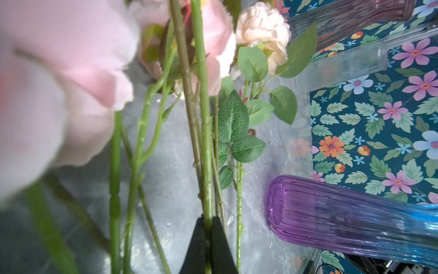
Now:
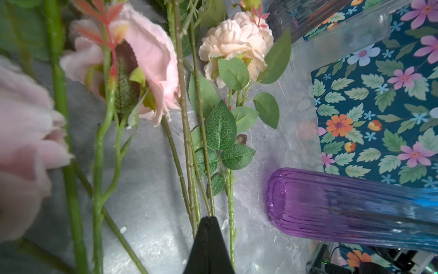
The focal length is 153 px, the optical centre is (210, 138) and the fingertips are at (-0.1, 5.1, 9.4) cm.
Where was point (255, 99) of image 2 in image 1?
[272, 93]
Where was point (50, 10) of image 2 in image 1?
out of view
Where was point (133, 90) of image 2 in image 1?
[187, 58]
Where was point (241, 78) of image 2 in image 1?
[259, 70]
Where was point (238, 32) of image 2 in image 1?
[265, 20]
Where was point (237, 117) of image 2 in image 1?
[252, 111]
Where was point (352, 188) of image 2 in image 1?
[349, 197]
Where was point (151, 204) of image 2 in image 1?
[169, 183]
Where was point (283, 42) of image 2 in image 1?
[307, 37]
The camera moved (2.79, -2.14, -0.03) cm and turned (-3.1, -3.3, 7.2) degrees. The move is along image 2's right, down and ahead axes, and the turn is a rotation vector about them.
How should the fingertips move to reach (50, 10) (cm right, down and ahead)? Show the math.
In image 1: out of view, so can't triangulate
Depth by eye ≈ 7.6 cm
Right of the camera ≈ -8.0 cm
Down from the camera ≈ -6.0 cm
Offset = (right, down, depth) - fingertips = (-8.0, -6.0, 7.6) - (-0.1, 5.1, 9.4) = (-7.9, -11.1, -1.8) cm
Between the fingers? no
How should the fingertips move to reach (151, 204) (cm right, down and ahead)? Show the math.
In image 1: (169, 183)
Lens distortion: small
Without the rotation = (169, 183) rotated by (3.1, 3.3, -7.2) degrees = (184, 178)
Parallax in x = 184 - 151 = 33 px
Pixels from centre = 184 - 210 = -26 px
Depth = (focal length * move right - pixels from centre * move ahead) / parallax = (153 * 2.79 - (-26) * (-0.03)) / 33 = (426.87 - 0.78) / 33 = 426.09 / 33 = 12.9 cm
Right of the camera ≈ -4.9 cm
Down from the camera ≈ 5.1 cm
Offset = (right, down, depth) - fingertips = (-4.9, 5.1, 12.9) - (-0.1, 5.1, 9.4) = (-4.8, 0.0, 3.5) cm
Between the fingers? no
